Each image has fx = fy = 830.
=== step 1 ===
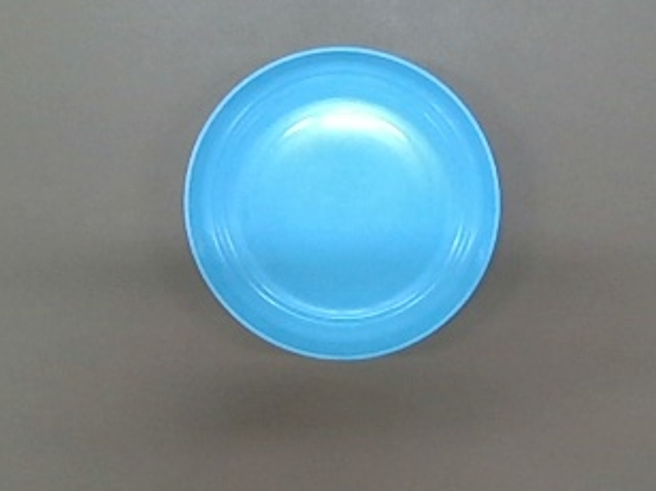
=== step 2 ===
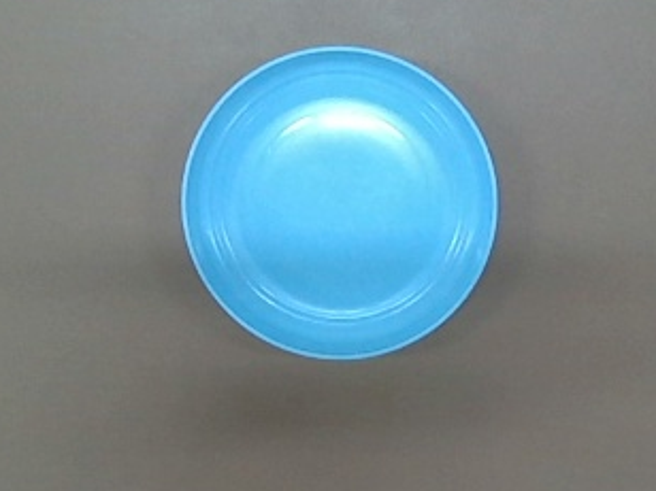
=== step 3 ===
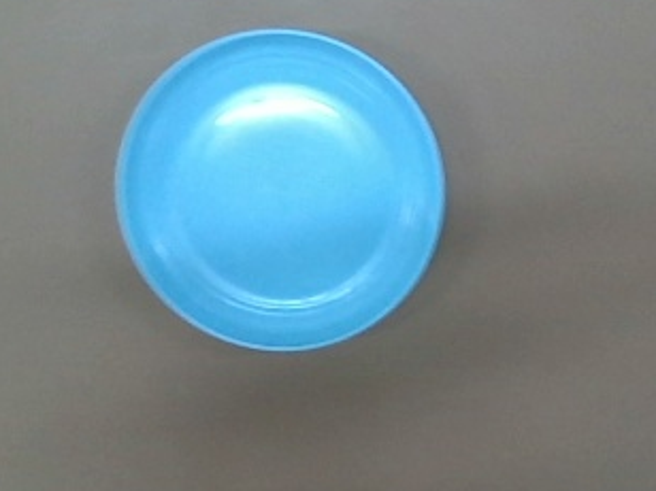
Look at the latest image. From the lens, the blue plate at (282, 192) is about 52.4cm away.
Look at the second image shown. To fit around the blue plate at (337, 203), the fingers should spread 19.9cm.
